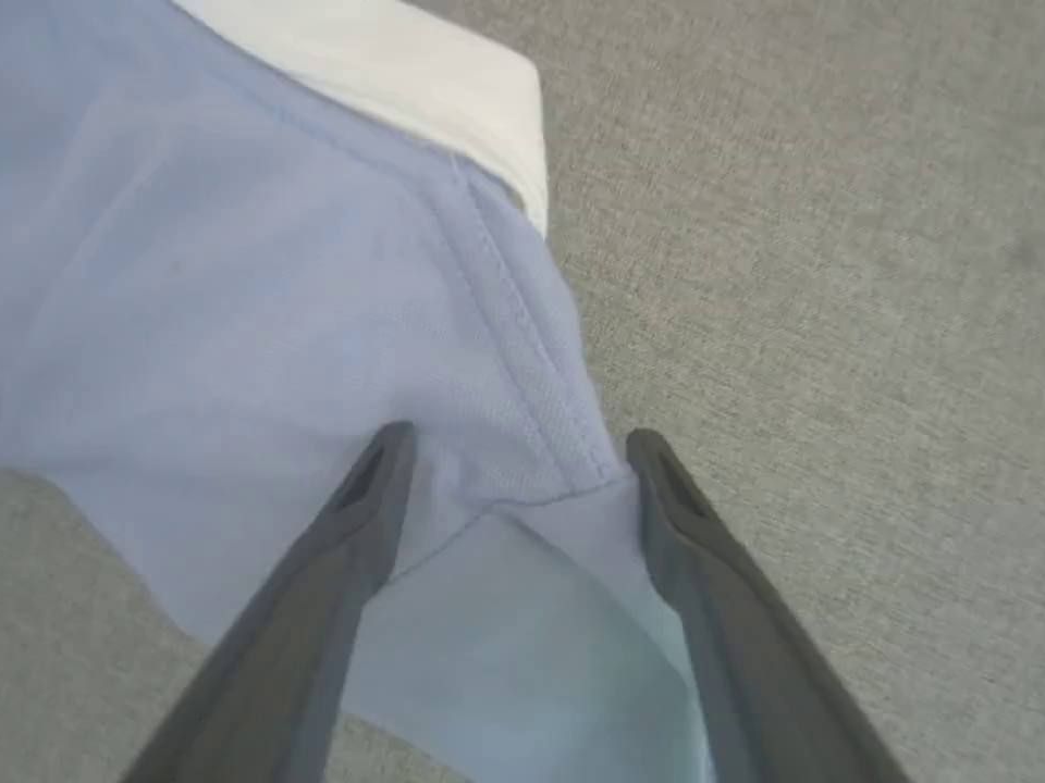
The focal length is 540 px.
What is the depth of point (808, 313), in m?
0.131
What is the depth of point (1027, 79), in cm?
14.1
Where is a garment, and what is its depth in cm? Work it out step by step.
Location: (158, 275)
Edge pixels: (159, 599), (377, 124)
Size in pixels = sqrt((377 - 159)^2 + (599 - 124)^2) = 523 px
Actual size: about 12.4 cm
Distance = focal length * actual size / size in pixels = 540 * 12.4 / 523 = 12.8 cm
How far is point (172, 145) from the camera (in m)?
0.121
